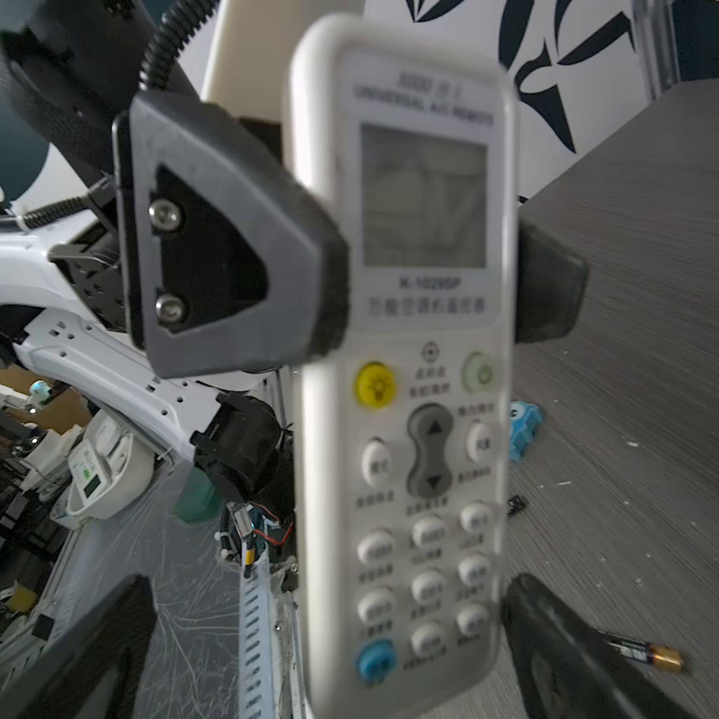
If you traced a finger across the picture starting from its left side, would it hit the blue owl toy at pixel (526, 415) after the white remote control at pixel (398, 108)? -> Yes
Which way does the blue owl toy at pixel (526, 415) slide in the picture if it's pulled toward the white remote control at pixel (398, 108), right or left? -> Left
